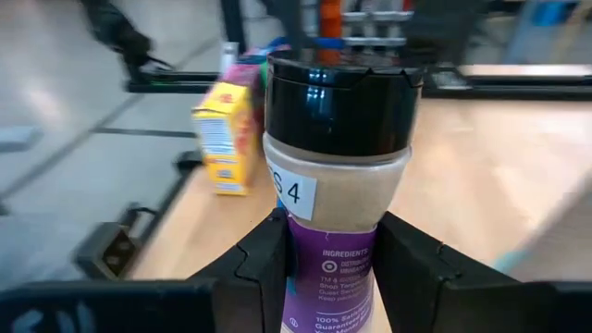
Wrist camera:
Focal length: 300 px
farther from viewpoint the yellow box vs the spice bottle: The yellow box
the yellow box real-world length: 142 millimetres
